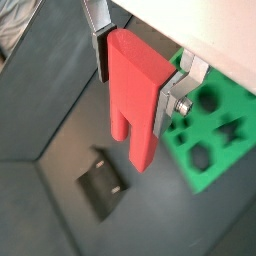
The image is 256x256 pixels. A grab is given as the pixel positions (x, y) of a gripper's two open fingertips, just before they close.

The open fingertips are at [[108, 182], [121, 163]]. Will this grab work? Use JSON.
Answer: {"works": true}

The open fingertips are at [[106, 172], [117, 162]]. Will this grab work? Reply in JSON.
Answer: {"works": true}

